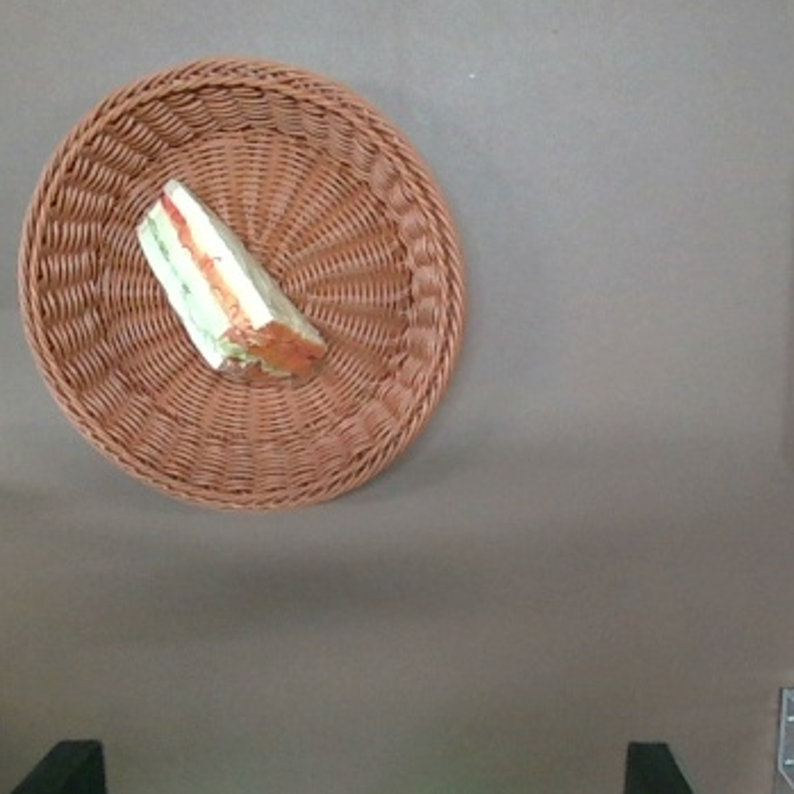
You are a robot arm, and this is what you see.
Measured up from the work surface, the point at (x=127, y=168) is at 0.9 inches.
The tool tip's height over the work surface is 19.9 inches.
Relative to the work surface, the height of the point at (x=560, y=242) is 0.0 inches.
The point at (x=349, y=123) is 2.0 inches above the work surface.
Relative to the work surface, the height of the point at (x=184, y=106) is 1.6 inches.
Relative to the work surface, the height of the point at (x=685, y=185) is 0.0 inches.
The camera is 25.6 inches above the work surface.
